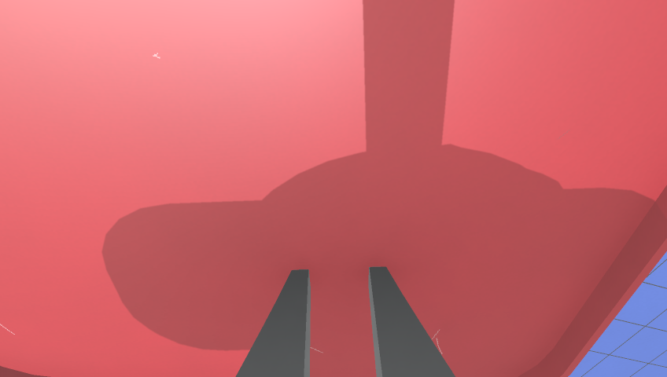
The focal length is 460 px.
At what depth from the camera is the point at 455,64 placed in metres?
0.087

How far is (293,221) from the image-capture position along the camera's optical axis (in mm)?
111

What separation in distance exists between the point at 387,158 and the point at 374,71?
0.067ft

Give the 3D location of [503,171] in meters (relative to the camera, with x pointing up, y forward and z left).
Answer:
(0.004, 0.103, -0.038)

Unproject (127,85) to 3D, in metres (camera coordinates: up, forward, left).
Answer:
(0.020, 0.088, 0.039)

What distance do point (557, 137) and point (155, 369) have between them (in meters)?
0.135

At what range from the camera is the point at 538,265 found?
0.399 ft

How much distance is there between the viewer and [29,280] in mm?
122

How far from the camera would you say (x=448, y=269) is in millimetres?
122

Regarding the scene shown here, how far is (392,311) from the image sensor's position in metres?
0.105

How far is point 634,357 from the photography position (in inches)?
6.12

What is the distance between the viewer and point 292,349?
3.83 inches
